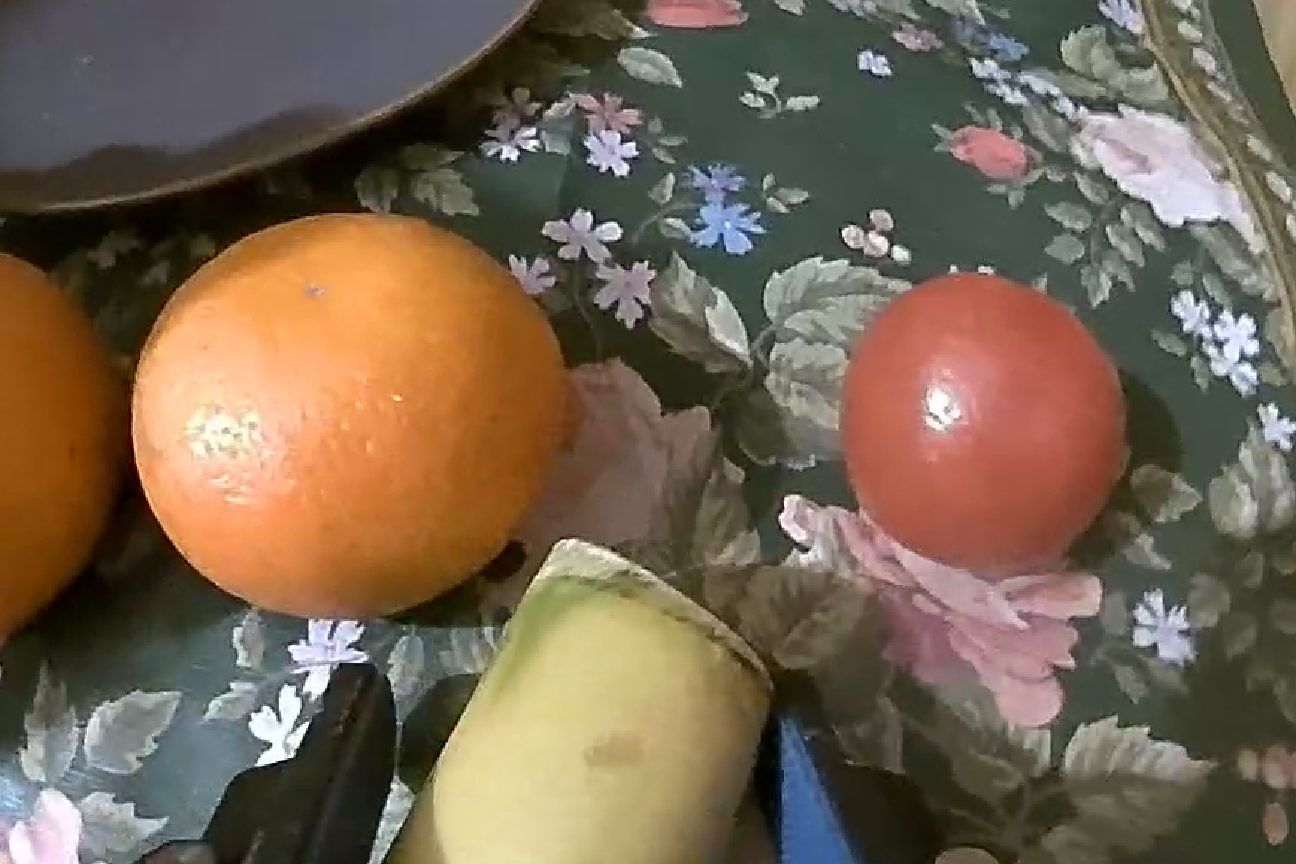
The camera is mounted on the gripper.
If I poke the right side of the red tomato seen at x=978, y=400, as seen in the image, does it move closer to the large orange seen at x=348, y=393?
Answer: Yes
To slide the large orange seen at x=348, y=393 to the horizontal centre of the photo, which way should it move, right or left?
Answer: Right
